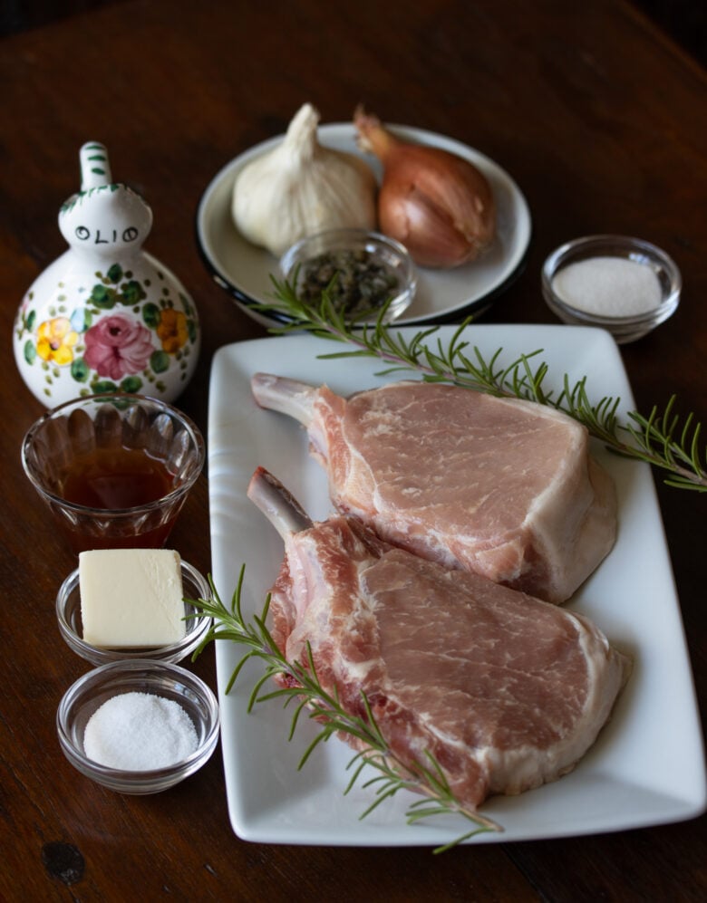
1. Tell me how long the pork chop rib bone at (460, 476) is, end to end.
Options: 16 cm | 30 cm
16 cm
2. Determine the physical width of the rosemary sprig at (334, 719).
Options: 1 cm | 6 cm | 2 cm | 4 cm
4 cm
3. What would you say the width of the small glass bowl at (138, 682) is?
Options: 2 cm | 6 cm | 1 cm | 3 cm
6 cm
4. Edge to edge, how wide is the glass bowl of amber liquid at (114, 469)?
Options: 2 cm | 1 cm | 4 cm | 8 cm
8 cm
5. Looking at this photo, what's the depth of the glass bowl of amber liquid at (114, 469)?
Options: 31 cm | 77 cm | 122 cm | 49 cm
77 cm
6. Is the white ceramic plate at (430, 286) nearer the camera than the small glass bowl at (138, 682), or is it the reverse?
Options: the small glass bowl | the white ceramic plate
the small glass bowl
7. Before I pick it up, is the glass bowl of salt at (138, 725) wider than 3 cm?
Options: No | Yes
Yes
